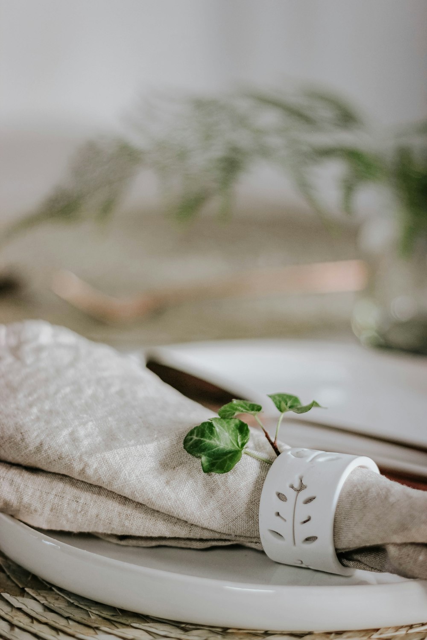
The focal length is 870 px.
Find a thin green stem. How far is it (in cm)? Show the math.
Pixel: (267, 436)
Endpoints: (255, 414), (279, 455)
Span in the image = sqrt((279 - 255)**2 + (455 - 414)**2) = 48 px
Physical span ~ 2.0 cm
Distance from the camera = focal length * physical span / span in the image = 870 * 2.0 / 48 = 36.2 cm
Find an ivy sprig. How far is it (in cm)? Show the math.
Pixel: (237, 432)
Endpoints: (191, 454), (315, 400)
Span in the image = sqrt((315 - 191)**2 + (454 - 400)**2) = 135 px
Physical span ~ 5.6 cm
Distance from the camera = focal length * physical span / span in the image = 870 * 5.6 / 135 = 36.1 cm
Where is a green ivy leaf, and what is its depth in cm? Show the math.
Pixel: (217, 443)
Endpoints: (188, 452), (249, 433)
Span in the image = sqrt((249 - 188)**2 + (452 - 433)**2) = 64 px
Physical span ~ 2.6 cm
Distance from the camera = focal length * physical span / span in the image = 870 * 2.6 / 64 = 35.3 cm
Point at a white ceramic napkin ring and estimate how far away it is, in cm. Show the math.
Pixel: (305, 507)
Endpoints: (292, 564), (317, 451)
Span in the image = sqrt((317 - 292)**2 + (564 - 451)**2) = 116 px
Physical span ~ 4.5 cm
Distance from the camera = focal length * physical span / span in the image = 870 * 4.5 / 116 = 33.8 cm
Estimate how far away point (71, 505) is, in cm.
36.1
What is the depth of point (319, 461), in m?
0.341
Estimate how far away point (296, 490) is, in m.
0.336
